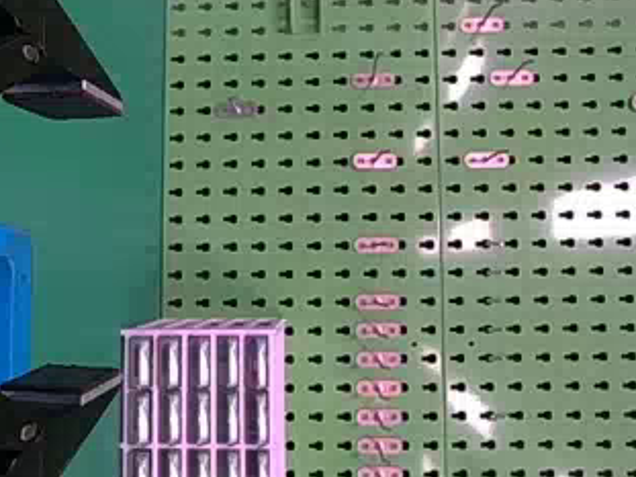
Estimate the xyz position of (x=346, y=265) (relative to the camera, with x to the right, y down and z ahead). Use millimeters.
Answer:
(50, 47, 780)

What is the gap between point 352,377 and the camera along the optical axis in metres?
0.769

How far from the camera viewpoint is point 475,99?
0.792 metres

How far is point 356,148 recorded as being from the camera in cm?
79.2

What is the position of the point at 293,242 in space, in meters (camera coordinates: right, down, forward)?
(-0.044, 0.007, 0.784)

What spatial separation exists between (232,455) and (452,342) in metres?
0.406

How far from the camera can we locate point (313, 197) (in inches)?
31.03

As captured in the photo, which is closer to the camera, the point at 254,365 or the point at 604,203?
the point at 254,365

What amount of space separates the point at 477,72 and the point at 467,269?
1.162 ft

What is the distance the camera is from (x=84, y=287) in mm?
541

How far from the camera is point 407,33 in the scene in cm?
80.1

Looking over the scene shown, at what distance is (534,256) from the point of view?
77.5 cm

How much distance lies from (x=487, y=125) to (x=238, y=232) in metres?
0.485

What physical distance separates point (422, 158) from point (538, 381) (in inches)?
17.27

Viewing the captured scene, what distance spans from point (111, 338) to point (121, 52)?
1.357ft

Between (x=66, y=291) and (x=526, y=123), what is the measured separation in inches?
30.25

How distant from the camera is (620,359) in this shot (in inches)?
29.95

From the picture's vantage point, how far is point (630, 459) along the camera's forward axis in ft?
2.461

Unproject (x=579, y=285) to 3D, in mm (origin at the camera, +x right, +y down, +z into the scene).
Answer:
(458, 82, 770)

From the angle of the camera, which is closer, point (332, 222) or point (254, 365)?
point (254, 365)
